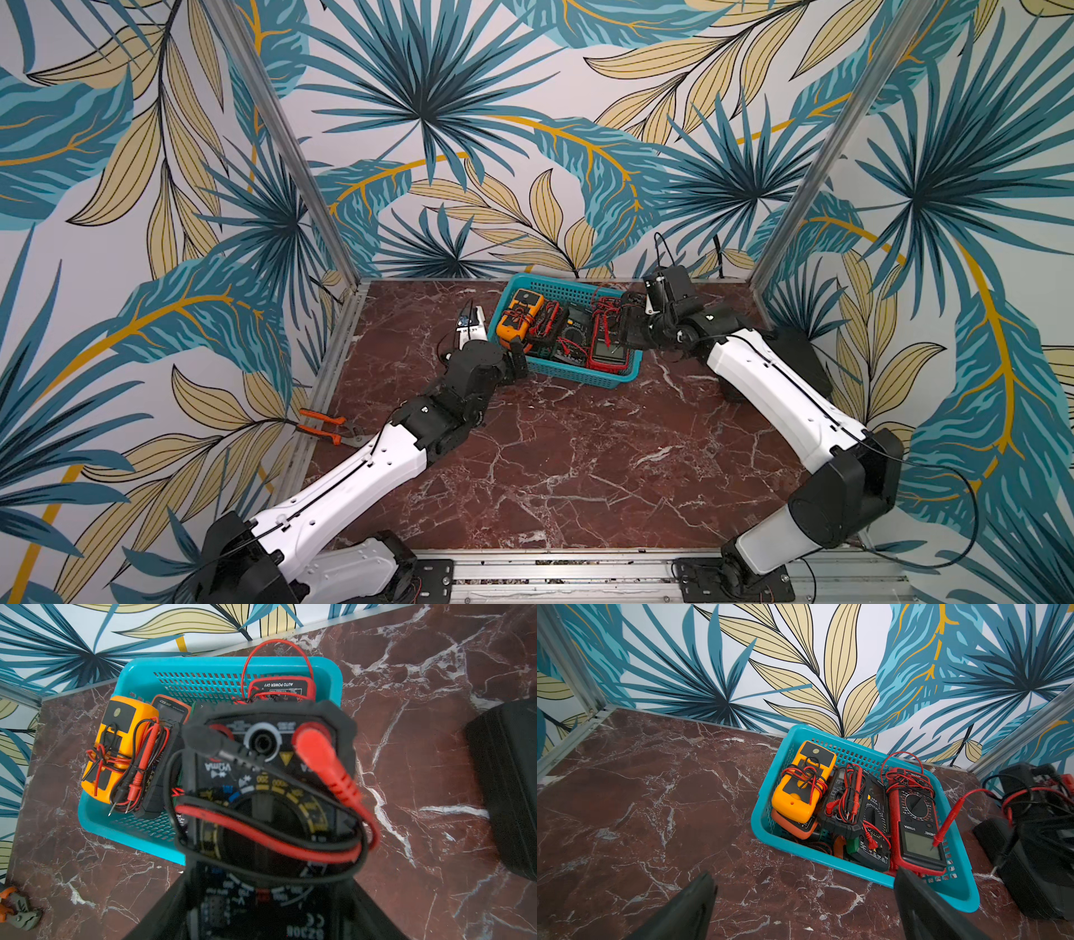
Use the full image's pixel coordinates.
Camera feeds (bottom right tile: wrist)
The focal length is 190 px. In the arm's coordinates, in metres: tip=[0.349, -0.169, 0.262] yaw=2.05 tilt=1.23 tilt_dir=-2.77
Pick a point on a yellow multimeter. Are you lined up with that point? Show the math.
Yellow multimeter: pixel (804, 785)
Spot straight below the gripper: (755, 928)
Gap right in the image ≈ 0.036 m
Gap up in the image ≈ 0.154 m
Image right, in the arm's axes = (cos(yaw), sin(yaw)) = (cos(2.05), sin(2.05)) = (-0.461, 0.887)
Image up, in the arm's axes = (-sin(yaw), cos(yaw)) = (-0.887, -0.461)
Move = gap right * image right + gap up * image up = 0.036 * (-0.461, 0.887) + 0.154 * (-0.887, -0.461) = (-0.153, -0.039) m
New position = tip + move = (0.349, -0.169) + (-0.153, -0.039) = (0.196, -0.208) m
Distance to move = sqrt((-0.153)^2 + (-0.039)^2) = 0.158 m
Lined up (within 0.02 m)? 0.158 >= 0.02, so no
